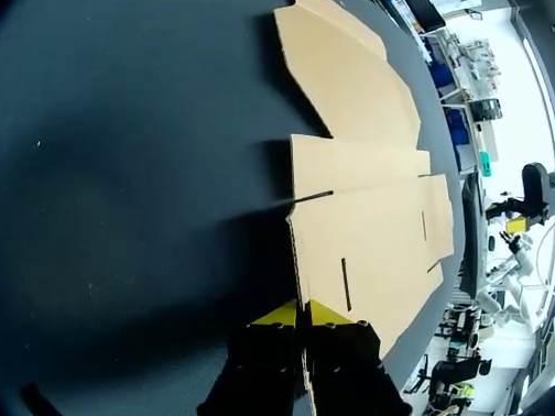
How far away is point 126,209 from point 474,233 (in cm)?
144.4

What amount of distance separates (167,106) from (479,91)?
4.898 m

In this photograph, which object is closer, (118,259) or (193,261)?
(118,259)

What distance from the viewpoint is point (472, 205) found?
3.038ft

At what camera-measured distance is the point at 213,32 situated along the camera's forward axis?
0.111m

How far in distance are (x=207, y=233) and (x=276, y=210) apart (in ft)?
0.139

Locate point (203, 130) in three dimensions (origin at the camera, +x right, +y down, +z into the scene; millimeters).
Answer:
(-38, -38, 107)

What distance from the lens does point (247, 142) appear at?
0.122m

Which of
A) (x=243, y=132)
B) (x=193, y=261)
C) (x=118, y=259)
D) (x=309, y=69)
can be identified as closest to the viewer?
(x=118, y=259)

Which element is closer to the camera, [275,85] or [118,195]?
[118,195]

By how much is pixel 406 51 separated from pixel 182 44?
51.5cm

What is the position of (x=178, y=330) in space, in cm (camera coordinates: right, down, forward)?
(-4.7, 5.5, 8.9)

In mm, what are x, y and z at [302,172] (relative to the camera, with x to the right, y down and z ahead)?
(14, -21, 136)

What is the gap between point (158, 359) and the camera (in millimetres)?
80

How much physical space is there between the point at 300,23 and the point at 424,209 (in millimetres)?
250

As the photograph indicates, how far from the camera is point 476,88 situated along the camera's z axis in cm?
263.1

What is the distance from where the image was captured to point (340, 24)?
0.200 m

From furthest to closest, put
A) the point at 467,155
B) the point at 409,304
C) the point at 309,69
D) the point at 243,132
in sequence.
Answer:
the point at 467,155, the point at 409,304, the point at 309,69, the point at 243,132

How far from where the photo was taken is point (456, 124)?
9.910ft

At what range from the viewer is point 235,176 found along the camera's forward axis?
11.6 cm

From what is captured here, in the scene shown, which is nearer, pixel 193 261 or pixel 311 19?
pixel 193 261

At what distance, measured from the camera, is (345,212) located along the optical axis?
15.3 cm

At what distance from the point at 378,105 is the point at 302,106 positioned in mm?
108
